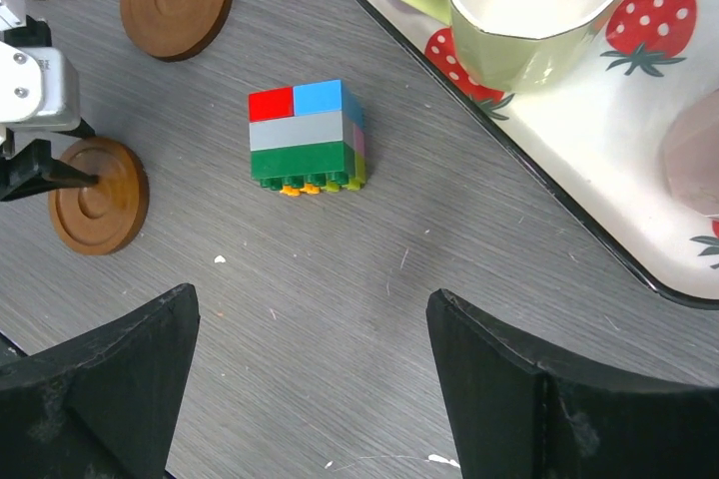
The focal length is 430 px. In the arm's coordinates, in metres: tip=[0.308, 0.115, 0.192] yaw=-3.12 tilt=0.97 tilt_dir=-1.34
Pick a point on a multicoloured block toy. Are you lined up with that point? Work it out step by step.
Multicoloured block toy: at (306, 119)
Going straight down, the gripper lands at: (385, 283)
Offset right in the image ≈ -0.039 m
Offset up in the image ≈ 0.106 m
Image right, in the arm's axes = (cos(yaw), sin(yaw)) = (cos(-3.12), sin(-3.12)) = (-1.000, -0.022)
Image up, in the arm's axes = (-sin(yaw), cos(yaw)) = (0.022, -1.000)
Move = offset right × image right + offset up × image up = -0.039 × (-1.000, -0.022) + 0.106 × (0.022, -1.000) = (0.041, -0.105) m
Target = tip + move = (0.308, 0.115) + (0.041, -0.105) = (0.349, 0.010) m
Length of the move = √(0.041² + (-0.105)²) = 0.113 m
Lined up (within 0.02 m)? 0.113 ≥ 0.02, so no
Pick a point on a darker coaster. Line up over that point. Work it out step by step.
Darker coaster: at (97, 214)
Going straight down, the gripper lands at: (385, 283)
Offset right in the image ≈ -0.263 m
Offset up in the image ≈ 0.064 m
Image right, in the arm's axes = (cos(yaw), sin(yaw)) = (cos(-3.12), sin(-3.12)) = (-1.000, -0.022)
Image up, in the arm's axes = (-sin(yaw), cos(yaw)) = (0.022, -1.000)
Move = offset right × image right + offset up × image up = -0.263 × (-1.000, -0.022) + 0.064 × (0.022, -1.000) = (0.264, -0.058) m
Target = tip + move = (0.308, 0.115) + (0.264, -0.058) = (0.572, 0.057) m
Length of the move = √(0.264² + (-0.058)²) = 0.270 m
Lined up already (within 0.02 m)? 0.270 ≥ 0.02, so no
